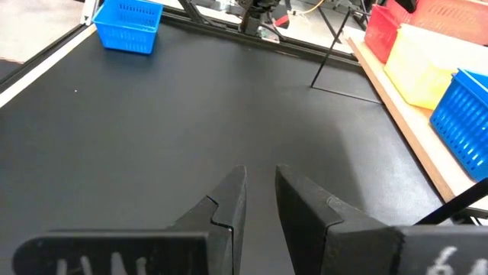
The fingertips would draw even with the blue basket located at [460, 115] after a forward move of 0.142 meters.
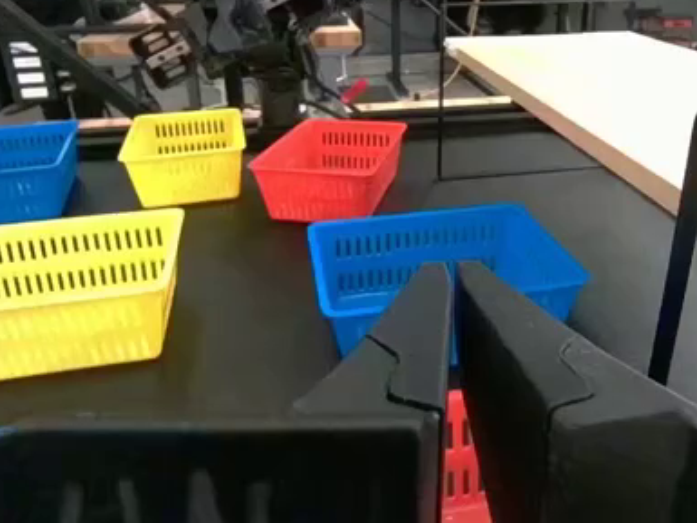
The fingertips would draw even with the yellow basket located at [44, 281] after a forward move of 0.272 meters.
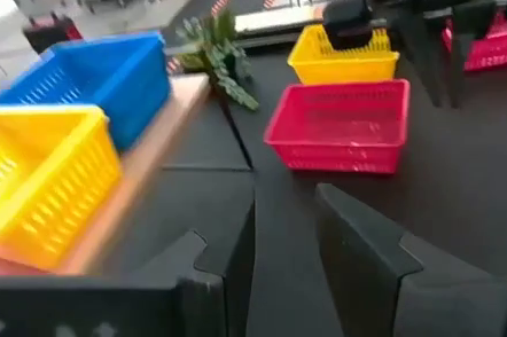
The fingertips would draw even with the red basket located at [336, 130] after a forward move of 0.367 meters.
